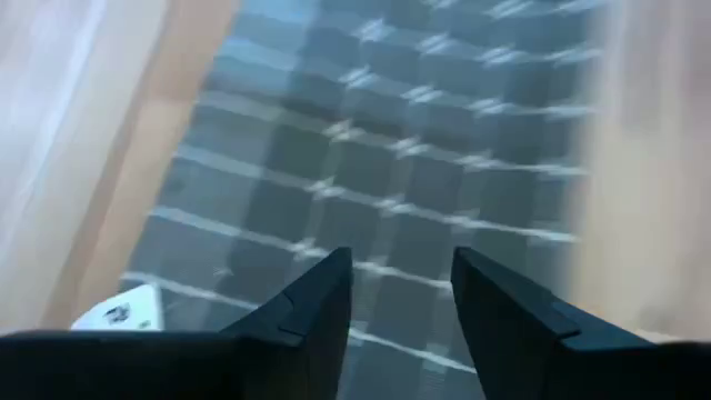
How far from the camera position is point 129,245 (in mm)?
183

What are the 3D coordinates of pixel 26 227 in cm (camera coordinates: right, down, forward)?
(-17.5, 1.2, 18.8)

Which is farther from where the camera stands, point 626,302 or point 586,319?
point 626,302

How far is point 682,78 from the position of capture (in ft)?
0.636

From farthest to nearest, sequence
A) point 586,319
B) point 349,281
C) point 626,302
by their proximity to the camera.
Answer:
point 626,302
point 349,281
point 586,319

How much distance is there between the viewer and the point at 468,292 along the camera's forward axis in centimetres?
8.9

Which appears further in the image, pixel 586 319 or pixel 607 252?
pixel 607 252

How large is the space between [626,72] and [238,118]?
0.707 ft

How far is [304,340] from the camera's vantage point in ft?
0.192

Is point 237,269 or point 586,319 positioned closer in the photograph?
point 586,319

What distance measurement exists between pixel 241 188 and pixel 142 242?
57mm

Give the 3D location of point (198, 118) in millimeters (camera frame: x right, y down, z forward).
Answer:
(-89, -47, 199)

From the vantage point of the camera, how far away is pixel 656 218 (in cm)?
17.6

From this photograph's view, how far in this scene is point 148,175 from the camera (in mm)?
192

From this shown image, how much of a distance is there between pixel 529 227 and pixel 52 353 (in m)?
0.183

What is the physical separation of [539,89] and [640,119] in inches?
2.14

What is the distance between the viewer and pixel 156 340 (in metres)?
0.036

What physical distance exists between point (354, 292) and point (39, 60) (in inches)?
9.11

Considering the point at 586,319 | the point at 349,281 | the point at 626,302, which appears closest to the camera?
the point at 586,319

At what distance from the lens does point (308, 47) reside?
0.681 ft

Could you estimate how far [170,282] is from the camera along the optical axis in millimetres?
178

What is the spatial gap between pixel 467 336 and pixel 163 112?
0.195 meters

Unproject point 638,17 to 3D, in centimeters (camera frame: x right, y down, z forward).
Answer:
(16.0, -10.7, 20.4)
